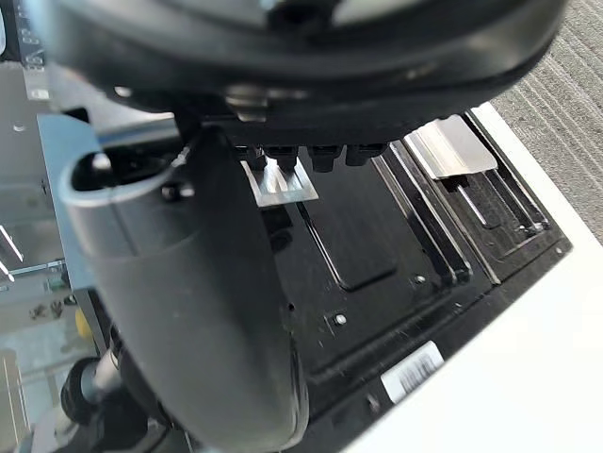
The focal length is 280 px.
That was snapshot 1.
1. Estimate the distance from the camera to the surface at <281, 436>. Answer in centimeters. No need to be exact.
8 cm
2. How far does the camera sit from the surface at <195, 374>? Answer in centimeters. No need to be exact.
6 cm
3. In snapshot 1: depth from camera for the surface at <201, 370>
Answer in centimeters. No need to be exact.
6 cm
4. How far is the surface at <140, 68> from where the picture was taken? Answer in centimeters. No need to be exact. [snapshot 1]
4 cm
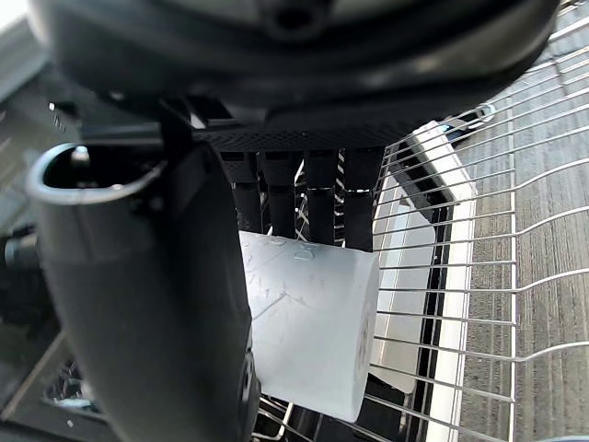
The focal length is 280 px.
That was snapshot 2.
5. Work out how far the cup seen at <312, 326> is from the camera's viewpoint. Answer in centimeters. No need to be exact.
10 cm
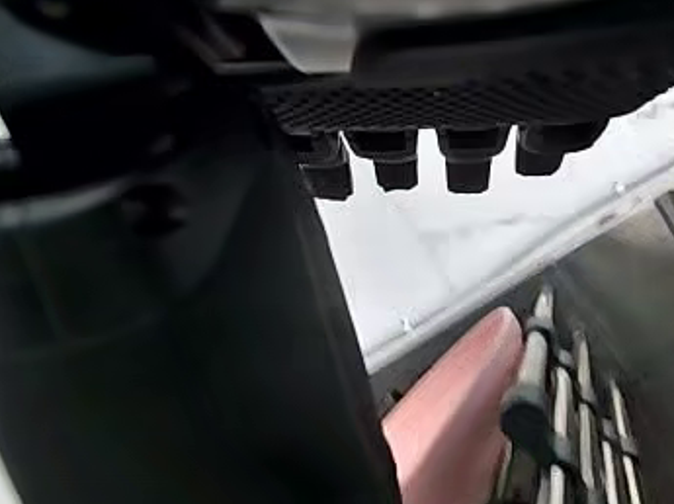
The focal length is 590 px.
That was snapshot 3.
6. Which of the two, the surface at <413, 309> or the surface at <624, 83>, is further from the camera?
The surface at <413, 309>
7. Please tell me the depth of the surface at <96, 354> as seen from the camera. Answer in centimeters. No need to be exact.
5 cm
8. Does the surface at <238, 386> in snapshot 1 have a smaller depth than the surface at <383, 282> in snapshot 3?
Yes
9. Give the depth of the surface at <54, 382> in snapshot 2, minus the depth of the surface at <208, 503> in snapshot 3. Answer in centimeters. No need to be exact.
12 cm
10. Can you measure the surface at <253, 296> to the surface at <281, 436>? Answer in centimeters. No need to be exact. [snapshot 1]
4 cm
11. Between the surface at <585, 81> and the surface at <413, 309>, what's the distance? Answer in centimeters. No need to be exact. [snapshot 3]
46 cm
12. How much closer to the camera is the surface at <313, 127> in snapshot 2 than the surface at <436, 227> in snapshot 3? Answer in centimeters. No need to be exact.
44 cm
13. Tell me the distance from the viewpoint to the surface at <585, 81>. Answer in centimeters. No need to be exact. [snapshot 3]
7 cm
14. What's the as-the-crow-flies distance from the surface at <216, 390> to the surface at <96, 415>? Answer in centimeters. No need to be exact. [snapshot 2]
19 cm
